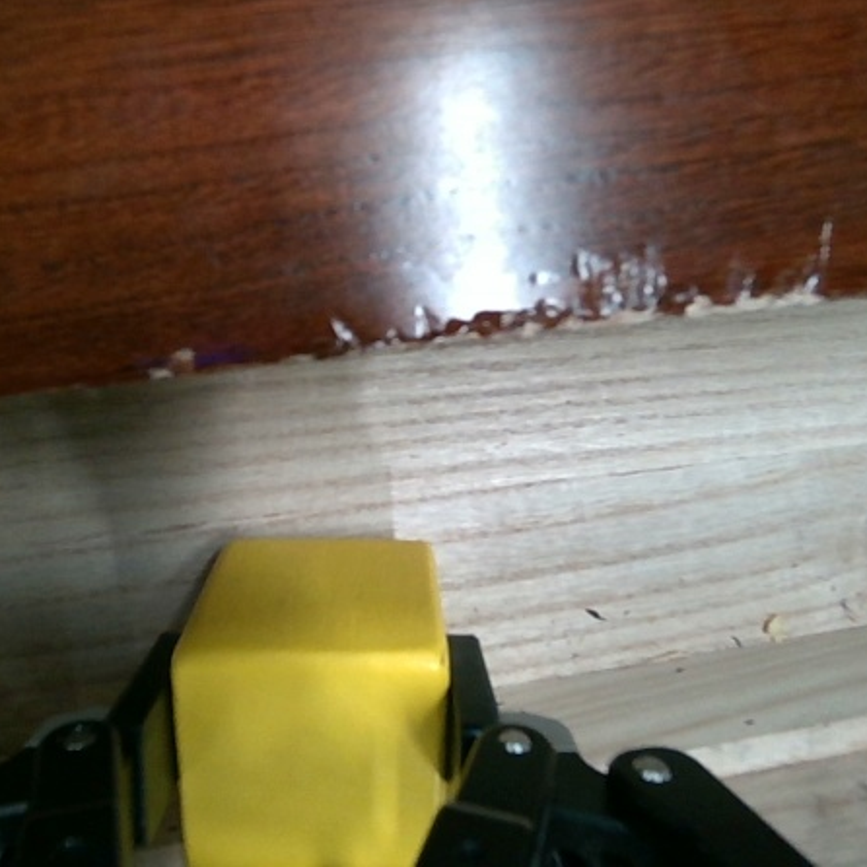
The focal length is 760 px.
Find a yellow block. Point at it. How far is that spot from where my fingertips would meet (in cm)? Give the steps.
Where the fingertips would meet: pixel (322, 677), depth ≈ 16.4 cm
Yellow block: pixel (313, 654), depth ≈ 13.1 cm
Forward = object depth - fingertip depth = 13.1 - 16.4 = -3.3 cm
Right of the fingertips ≈ 0.1 cm
Down from the fingertips ≈ -1.6 cm
Total distance = sqrt(forward^2 + right^2 + down^2) = sqrt((-3.3)^2 + 0.1^2 + (-1.6)^2) = 3.7 cm
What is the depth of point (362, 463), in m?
0.189
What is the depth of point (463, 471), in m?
0.193
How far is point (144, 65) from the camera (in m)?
0.093
